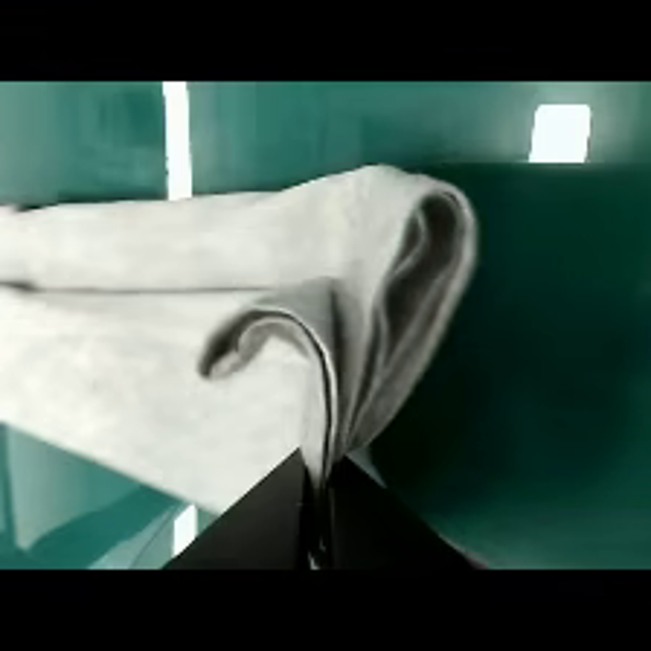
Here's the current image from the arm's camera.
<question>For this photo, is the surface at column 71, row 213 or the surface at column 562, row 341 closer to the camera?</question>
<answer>the surface at column 562, row 341</answer>
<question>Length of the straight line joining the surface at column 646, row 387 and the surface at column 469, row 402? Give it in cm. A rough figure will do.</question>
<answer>approx. 5 cm</answer>
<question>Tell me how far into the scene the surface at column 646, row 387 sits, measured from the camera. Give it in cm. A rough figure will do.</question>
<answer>approx. 19 cm</answer>
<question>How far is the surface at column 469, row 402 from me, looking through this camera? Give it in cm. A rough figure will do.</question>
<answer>approx. 20 cm</answer>
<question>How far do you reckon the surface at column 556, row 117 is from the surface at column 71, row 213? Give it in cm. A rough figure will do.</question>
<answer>approx. 16 cm</answer>
